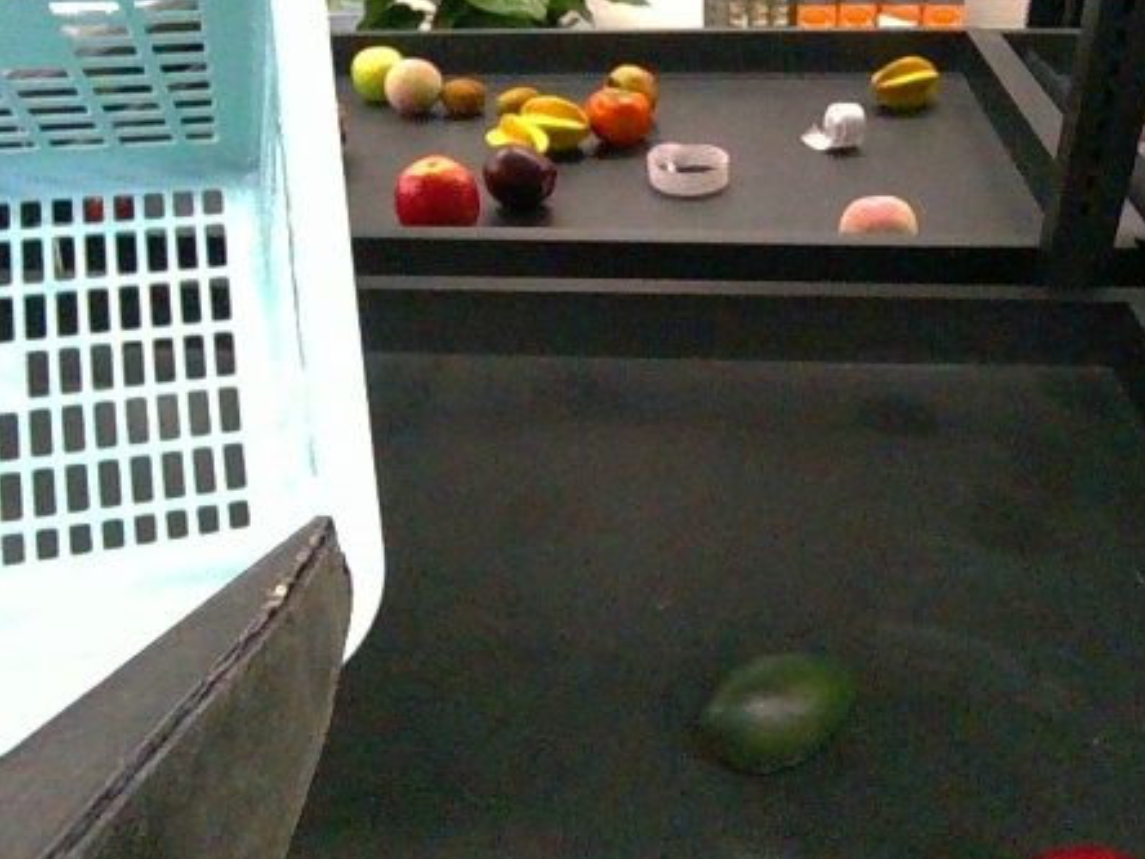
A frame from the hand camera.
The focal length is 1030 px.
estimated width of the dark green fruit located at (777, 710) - 8.0 cm
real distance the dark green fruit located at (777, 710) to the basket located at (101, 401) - 36.9 cm
